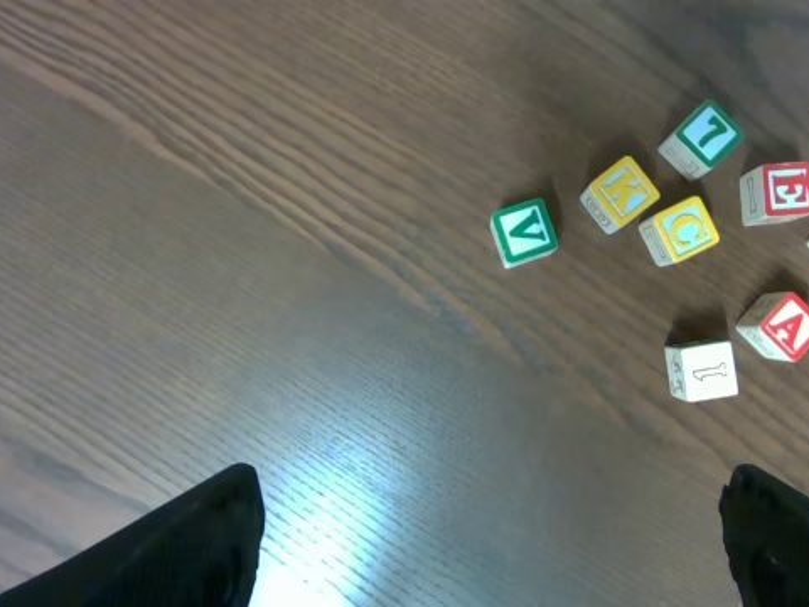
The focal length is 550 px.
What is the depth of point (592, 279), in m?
0.335
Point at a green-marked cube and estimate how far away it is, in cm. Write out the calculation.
Location: (523, 230)
Edges: (497, 242), (551, 223)
Apparent size = √((551 - 497)² + (242 - 223)²) = 57 px
Real size ≈ 3.2 cm
Depth = focal length · real size / apparent size = 550 · 3.2 / 57 = 30.9 cm
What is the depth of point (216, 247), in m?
0.330
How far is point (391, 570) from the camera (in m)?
0.328
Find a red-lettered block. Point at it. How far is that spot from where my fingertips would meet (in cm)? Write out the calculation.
Where the fingertips would meet: pixel (482, 498), depth ≈ 9.5 cm
Red-lettered block: pixel (781, 327), depth ≈ 30.6 cm
Ahead = object depth - fingertip depth = 30.6 - 9.5 = 21.1 cm
Right of the fingertips ≈ 16.6 cm
Down from the fingertips ≈ -2.1 cm
Distance = √(ahead² + right² + down²) = √(21.1² + 16.6² + (-2.1)²) = 26.9 cm
